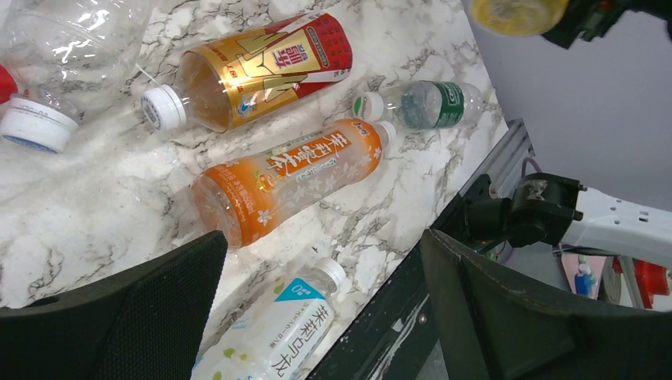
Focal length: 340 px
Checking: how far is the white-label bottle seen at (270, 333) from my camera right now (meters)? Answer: 0.248 meters.
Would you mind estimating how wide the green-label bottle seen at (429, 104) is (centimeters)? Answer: 6.6 centimeters.
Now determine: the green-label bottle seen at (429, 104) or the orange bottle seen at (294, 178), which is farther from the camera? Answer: The green-label bottle.
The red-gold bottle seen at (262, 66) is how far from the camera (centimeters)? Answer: 25.7 centimeters.
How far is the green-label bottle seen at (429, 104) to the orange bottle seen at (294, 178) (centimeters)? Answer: 22.5 centimeters.
